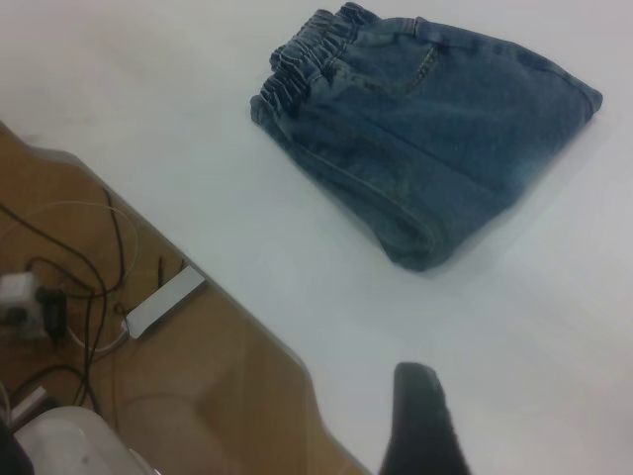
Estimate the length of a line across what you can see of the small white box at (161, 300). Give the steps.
True size: about 6.8 cm
Edge pixels: (154, 291), (170, 311)
Size in pixels = sqrt((170 - 154)^2 + (311 - 291)^2) = 26 px
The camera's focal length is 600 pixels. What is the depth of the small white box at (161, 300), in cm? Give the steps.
Distance = focal length * true size / size in pixels = 600 * 6.8 / 26 = 156.9 cm
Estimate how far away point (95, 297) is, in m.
1.559
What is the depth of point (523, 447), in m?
0.415
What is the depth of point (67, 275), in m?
1.599
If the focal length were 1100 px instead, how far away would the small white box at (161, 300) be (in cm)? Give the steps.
Distance = focal length * true size / size in pixels = 1100 * 6.8 / 26 = 287.7 cm
